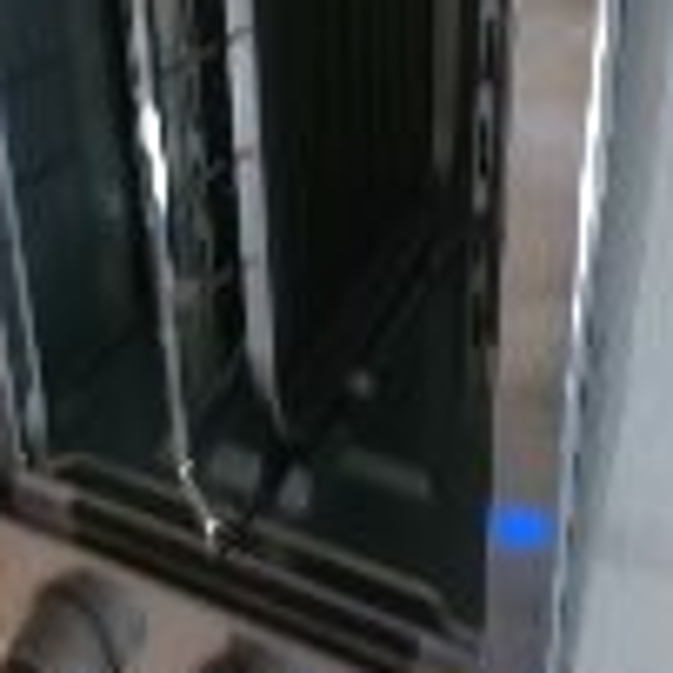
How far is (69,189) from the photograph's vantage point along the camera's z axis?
30.9 cm

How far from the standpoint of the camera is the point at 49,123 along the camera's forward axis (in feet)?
0.975

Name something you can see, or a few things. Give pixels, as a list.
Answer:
- oven (309, 289)

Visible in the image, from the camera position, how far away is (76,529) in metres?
0.282

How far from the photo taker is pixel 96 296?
0.328 metres

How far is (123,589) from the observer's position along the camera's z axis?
0.270 m

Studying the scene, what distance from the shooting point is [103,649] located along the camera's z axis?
0.272 meters

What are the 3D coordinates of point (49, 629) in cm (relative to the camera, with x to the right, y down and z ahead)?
(-9.2, 7.1, 27.1)

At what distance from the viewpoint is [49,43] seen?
293mm

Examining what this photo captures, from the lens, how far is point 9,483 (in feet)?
0.948

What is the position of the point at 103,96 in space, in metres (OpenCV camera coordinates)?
(-0.090, -0.069, 0.323)
